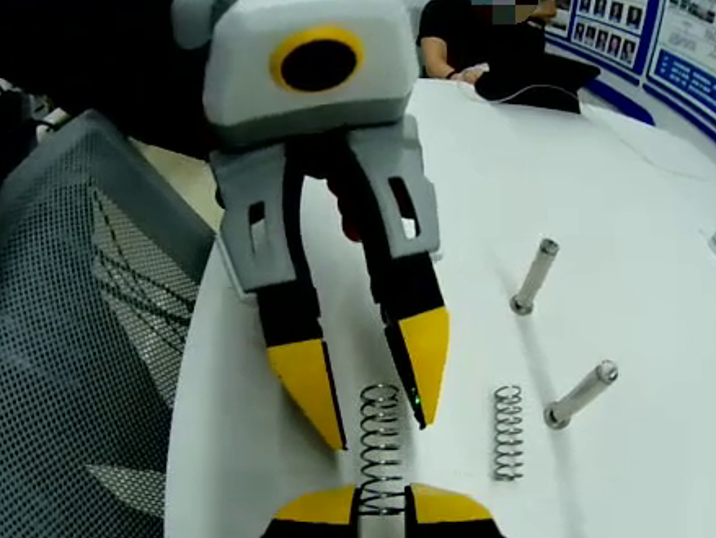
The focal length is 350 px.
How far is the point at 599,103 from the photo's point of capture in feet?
7.134

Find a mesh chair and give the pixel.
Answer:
(101, 297)

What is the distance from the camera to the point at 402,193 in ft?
0.450

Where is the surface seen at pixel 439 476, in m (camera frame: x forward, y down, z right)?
(0.142, 0.100, 0.039)

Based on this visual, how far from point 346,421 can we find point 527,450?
9.9cm

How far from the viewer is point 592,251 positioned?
25.4 centimetres

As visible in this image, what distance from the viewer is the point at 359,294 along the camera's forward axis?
0.227m

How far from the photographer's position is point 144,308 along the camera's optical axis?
0.714 feet

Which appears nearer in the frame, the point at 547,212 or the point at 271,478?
the point at 271,478

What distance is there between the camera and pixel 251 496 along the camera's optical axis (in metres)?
0.139

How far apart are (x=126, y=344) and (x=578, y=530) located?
298 mm

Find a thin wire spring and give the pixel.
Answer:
(380, 431)

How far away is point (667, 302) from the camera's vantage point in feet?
0.699

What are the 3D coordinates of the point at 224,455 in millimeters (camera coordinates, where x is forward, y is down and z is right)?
(154, 96, -74)

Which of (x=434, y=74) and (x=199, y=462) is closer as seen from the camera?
(x=199, y=462)

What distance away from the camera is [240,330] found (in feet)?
0.695

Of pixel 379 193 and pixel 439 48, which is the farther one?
pixel 439 48

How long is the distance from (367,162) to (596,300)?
0.204m
